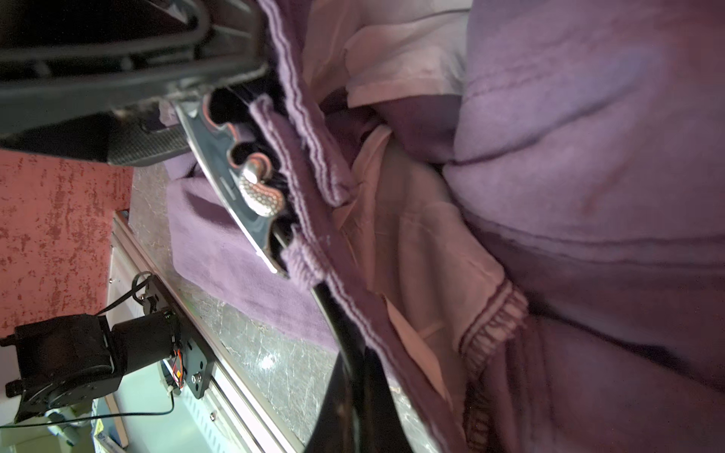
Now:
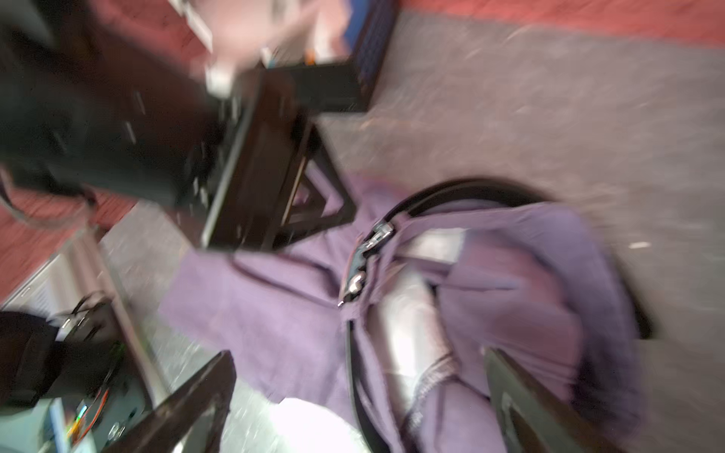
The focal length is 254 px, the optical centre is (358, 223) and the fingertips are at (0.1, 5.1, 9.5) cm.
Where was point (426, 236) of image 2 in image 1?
[400, 55]
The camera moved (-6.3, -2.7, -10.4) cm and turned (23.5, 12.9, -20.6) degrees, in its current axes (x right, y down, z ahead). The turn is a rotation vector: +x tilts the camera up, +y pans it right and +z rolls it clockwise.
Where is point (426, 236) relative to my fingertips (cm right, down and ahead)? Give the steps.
In image 1: (400, 55)
Lens distortion: small
Without the rotation = (400, 55) rotated by (-23.5, -12.9, 20.6) degrees = (371, 190)
Parallax in x = 371 - 426 = -55 px
Pixels from centre = 371 - 358 = 13 px
Depth = (focal length * move right - pixels from centre * move ahead) / parallax = (254 * (-6.3) - 13 * (-10.4)) / (-55) = (-1600.2 - (-135.2)) / (-55) = -1465 / (-55) = 26.6 cm
Right of the camera = (x - centre x) * depth / focal length = (426 - 358) * 26.6 / 254 = 7.1 cm
Down from the camera = (y - centre y) * depth / focal length = (236 - 223) * 26.6 / 254 = 1.4 cm
From the fingertips = (right, down, depth) - fingertips = (7.1, 1.4, 26.6) - (0.1, 5.1, 9.5) = (7.0, -3.7, 17.1) cm
Would the fingertips close on that exact spot? no
